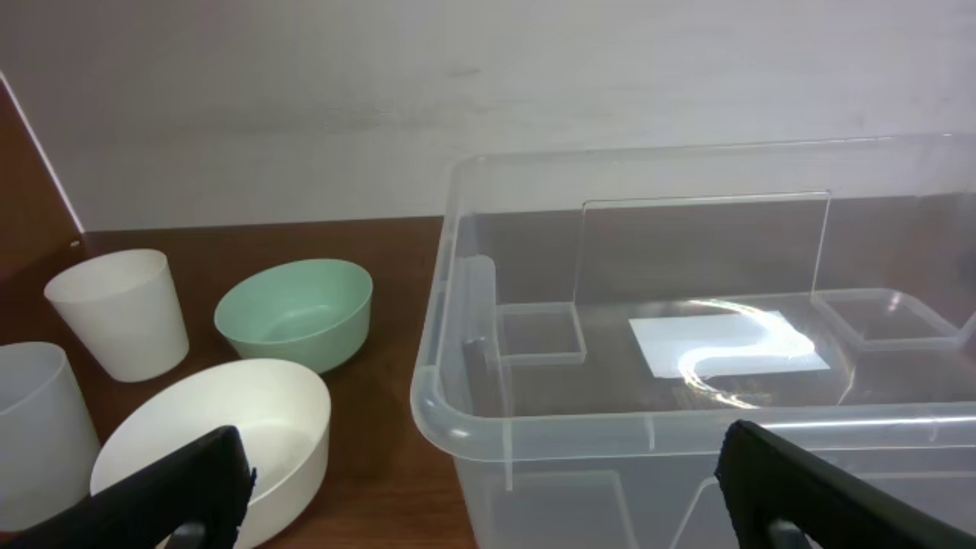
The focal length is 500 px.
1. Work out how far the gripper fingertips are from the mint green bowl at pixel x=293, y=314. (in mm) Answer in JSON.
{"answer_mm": 377}
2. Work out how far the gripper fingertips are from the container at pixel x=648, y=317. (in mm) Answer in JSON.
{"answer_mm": 343}
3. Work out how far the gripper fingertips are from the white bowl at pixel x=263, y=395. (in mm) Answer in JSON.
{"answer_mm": 267}
